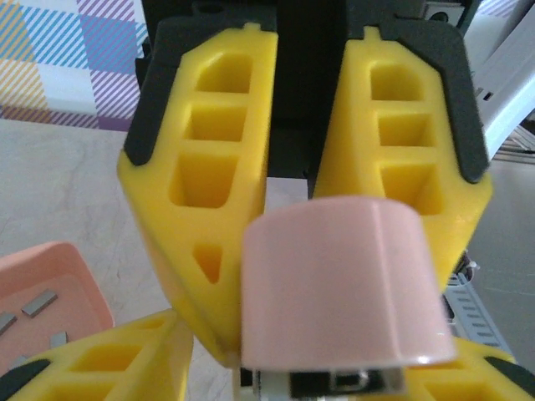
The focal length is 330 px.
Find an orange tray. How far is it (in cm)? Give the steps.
Pixel: (79, 276)
Edge pixels: (16, 253), (53, 338)
Apparent span = sqrt((53 - 16)^2 + (338 - 253)^2) = 93 px
Physical span ≈ 8.5 cm
Depth = focal length * physical span / apparent span = 330 * 8.5 / 93 = 30.2 cm
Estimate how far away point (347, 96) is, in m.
0.066
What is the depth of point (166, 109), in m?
0.062
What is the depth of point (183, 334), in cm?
7.8
